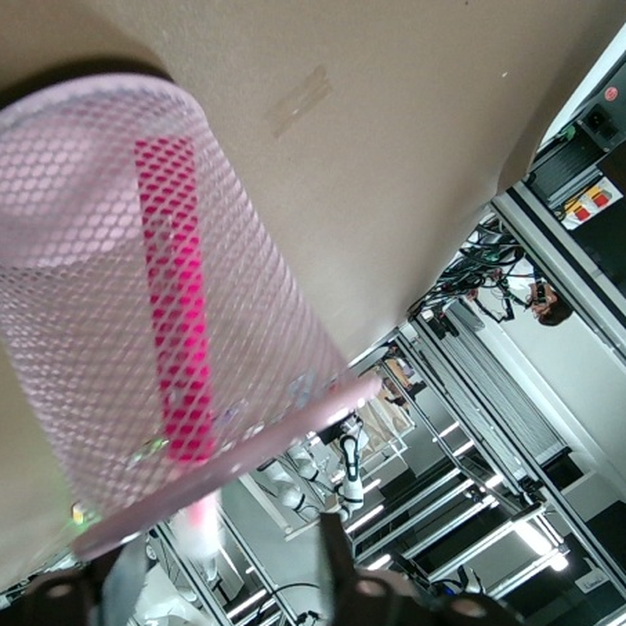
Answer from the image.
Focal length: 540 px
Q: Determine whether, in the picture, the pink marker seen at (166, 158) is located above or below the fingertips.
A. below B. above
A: B
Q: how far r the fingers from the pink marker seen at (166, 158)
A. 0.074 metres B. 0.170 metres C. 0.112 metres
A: C
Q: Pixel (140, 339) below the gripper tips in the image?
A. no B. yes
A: A
